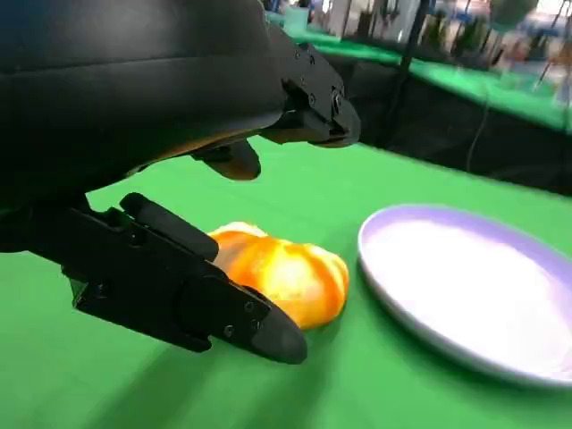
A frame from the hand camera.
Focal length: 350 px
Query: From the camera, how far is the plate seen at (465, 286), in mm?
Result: It's about 286mm away.
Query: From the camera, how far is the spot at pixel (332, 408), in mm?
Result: It's about 181mm away.
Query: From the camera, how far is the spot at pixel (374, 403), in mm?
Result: It's about 187mm away.
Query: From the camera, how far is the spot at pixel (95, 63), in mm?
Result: It's about 57mm away.
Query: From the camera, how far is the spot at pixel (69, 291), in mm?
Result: It's about 223mm away.
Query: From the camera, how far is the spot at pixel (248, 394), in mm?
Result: It's about 181mm away.
